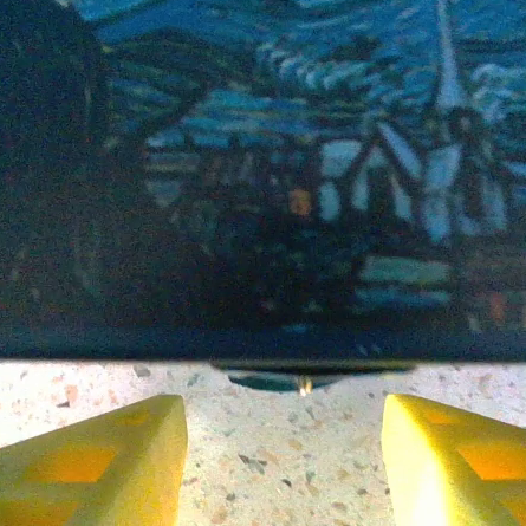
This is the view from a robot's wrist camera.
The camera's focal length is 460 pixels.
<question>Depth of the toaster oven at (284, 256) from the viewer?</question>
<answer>not in view</answer>
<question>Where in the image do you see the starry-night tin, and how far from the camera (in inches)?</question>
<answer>(276, 160), 1.8 in</answer>
